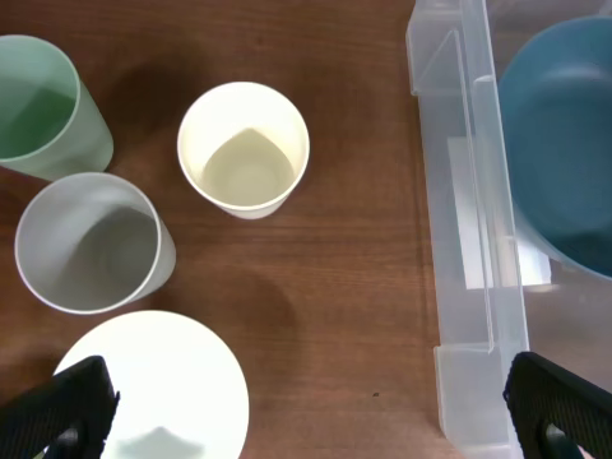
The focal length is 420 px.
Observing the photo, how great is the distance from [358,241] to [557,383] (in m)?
0.24

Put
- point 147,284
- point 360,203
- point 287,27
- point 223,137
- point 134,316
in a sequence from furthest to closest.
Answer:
point 287,27, point 360,203, point 223,137, point 134,316, point 147,284

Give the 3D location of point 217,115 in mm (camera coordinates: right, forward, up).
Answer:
(-56, 265, 73)

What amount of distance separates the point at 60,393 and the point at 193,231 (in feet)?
0.79

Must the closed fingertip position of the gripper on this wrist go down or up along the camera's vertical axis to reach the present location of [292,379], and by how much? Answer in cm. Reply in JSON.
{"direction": "down", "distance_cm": 7.4}

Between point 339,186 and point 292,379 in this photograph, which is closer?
point 292,379

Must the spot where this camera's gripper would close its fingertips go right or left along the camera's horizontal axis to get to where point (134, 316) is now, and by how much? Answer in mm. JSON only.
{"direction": "left", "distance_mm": 106}

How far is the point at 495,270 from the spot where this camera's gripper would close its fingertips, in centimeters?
14.2

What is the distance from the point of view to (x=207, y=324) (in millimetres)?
301

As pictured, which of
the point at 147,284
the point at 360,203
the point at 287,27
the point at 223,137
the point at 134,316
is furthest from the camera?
the point at 287,27

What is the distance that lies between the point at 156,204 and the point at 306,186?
0.377 ft

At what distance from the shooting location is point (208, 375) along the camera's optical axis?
11.07 inches

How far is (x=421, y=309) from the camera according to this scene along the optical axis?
313 mm

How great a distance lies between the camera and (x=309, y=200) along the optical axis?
323mm

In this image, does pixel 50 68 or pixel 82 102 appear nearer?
pixel 82 102

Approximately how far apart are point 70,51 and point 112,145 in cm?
9.2

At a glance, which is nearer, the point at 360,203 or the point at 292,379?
the point at 292,379

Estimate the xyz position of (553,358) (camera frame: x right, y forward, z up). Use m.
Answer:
(0.191, 0.313, -0.100)

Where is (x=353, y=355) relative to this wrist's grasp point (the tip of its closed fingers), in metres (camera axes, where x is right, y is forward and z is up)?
(0.034, 0.209, -0.058)

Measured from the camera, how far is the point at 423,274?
31.8cm

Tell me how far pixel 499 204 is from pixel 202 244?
20.6 centimetres

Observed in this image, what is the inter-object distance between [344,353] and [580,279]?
20.0 cm

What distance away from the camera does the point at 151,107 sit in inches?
12.91

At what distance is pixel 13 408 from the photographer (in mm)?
69

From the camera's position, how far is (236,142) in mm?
306

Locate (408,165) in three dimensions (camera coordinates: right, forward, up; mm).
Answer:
(83, 334, 52)

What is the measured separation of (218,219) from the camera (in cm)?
31.6
